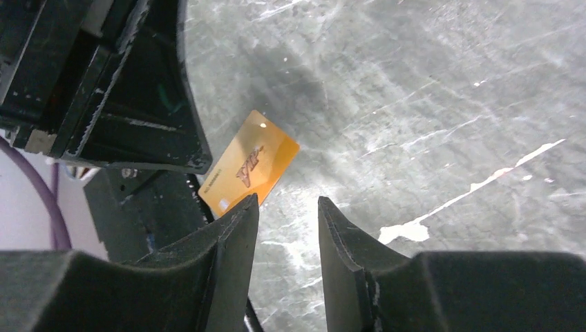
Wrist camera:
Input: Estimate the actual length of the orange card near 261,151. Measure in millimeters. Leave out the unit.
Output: 85
